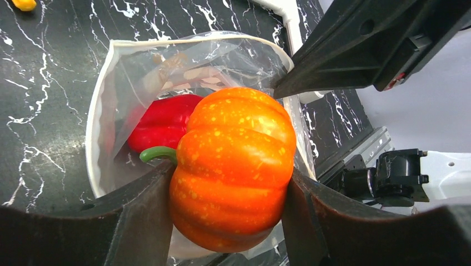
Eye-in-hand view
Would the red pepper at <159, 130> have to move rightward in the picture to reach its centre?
yes

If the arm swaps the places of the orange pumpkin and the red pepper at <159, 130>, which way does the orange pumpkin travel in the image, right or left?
left

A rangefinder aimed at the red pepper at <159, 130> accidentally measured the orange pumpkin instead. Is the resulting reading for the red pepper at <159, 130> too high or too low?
too low

